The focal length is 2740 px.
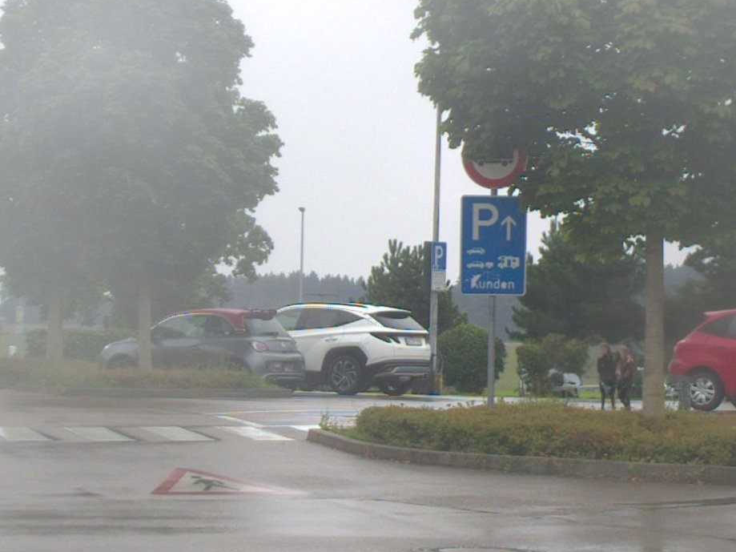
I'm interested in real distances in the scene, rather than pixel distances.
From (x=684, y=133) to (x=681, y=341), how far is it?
1.87 meters

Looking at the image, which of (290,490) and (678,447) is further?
(678,447)

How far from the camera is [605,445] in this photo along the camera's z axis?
75.4ft

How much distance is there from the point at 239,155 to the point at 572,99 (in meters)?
20.3

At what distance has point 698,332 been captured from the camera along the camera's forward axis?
24.4 metres

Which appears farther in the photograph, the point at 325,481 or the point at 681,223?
the point at 681,223

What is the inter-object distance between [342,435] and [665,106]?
197 inches

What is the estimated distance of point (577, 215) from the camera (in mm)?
24784

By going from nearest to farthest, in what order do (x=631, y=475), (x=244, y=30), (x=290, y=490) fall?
(x=290, y=490) → (x=631, y=475) → (x=244, y=30)

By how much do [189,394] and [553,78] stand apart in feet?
63.4

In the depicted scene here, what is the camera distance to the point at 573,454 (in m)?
23.2

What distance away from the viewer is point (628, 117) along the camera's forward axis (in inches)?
924

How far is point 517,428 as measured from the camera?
23.4 meters

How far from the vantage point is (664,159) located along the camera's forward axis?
77.6ft

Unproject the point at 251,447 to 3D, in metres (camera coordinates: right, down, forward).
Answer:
(-1.09, 1.58, 25.53)

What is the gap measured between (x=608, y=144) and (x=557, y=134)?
534mm

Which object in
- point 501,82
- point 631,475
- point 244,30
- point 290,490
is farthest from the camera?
point 244,30

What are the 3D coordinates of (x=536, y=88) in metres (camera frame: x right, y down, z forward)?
(1.46, -1.61, 23.84)

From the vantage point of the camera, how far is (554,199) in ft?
80.7

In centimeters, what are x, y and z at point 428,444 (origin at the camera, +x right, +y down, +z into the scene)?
(54, 149, 2452)

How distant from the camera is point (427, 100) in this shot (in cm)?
2472

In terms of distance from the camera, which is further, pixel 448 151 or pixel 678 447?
pixel 448 151

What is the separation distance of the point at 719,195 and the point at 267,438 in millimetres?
5584
